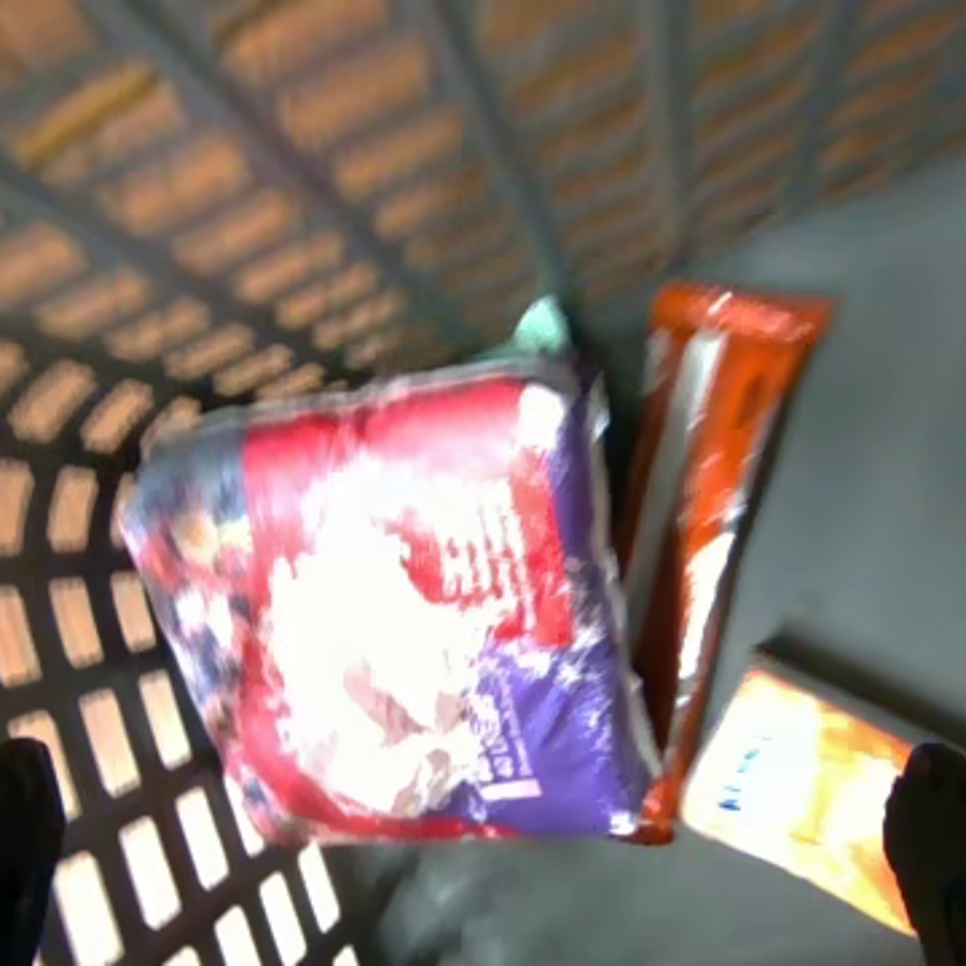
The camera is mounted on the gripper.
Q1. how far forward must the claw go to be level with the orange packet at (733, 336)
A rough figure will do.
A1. 19 cm

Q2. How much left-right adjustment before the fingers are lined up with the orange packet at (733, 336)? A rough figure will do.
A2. 8 cm to the right

